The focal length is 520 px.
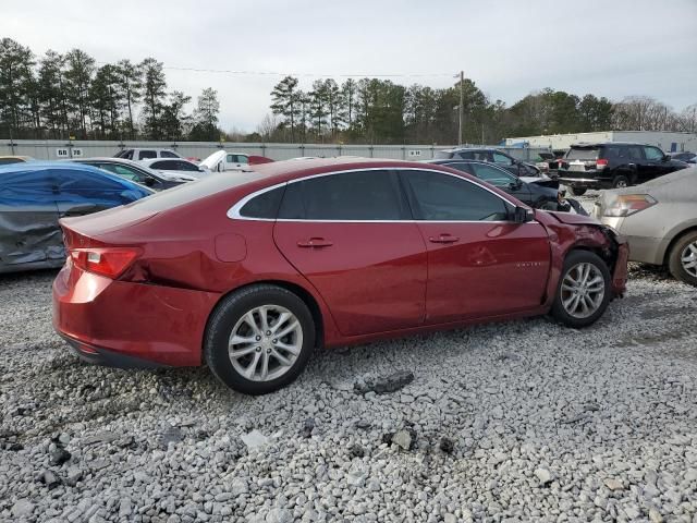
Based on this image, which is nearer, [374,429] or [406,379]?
[374,429]

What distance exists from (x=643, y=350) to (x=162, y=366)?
3585mm

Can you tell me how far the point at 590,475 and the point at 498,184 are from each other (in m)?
9.08

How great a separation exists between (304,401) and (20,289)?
4444 millimetres

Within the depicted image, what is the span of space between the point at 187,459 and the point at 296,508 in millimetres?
714

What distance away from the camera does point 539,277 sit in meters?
4.31

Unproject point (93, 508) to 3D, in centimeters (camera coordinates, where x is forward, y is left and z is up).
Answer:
(233, 114, -110)

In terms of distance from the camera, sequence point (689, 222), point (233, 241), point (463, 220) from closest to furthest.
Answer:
point (233, 241)
point (463, 220)
point (689, 222)

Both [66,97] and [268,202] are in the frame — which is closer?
[268,202]

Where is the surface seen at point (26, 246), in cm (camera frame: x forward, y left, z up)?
(625, 384, 18)

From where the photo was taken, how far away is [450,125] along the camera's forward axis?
2928 inches

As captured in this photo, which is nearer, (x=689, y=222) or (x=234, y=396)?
(x=234, y=396)

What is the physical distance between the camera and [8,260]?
6121 millimetres

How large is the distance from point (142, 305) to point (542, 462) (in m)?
2.34

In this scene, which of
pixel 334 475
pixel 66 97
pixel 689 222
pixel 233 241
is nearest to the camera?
pixel 334 475

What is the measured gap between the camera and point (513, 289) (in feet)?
13.7

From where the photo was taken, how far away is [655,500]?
2.39 meters

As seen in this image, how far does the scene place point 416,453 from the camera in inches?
109

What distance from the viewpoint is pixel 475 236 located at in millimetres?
3947

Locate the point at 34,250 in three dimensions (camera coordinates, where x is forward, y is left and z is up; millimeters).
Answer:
(6289, 3770, 137)

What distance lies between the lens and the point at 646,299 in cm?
557

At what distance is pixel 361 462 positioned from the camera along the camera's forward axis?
2.71 meters

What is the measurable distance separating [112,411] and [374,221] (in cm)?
206
